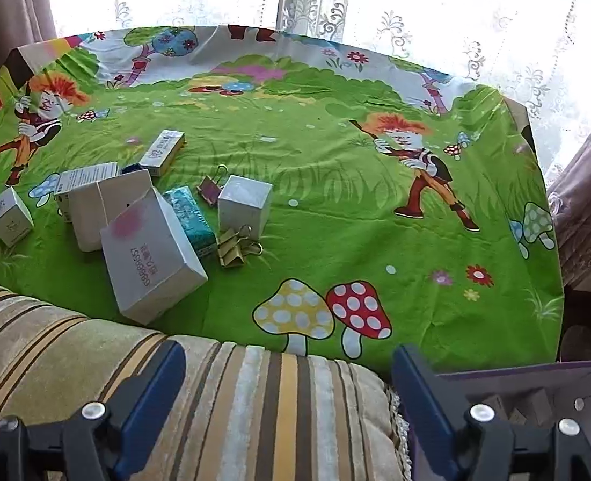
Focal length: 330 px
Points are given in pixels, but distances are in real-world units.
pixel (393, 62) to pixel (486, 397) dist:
63.4 centimeters.
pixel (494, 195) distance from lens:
38.0 centimeters.
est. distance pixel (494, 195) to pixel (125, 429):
45.3 centimeters.
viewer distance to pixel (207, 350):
19.0 centimeters.
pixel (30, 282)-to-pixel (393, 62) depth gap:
36.9 centimeters.
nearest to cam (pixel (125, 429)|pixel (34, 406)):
Pixel (125, 429).
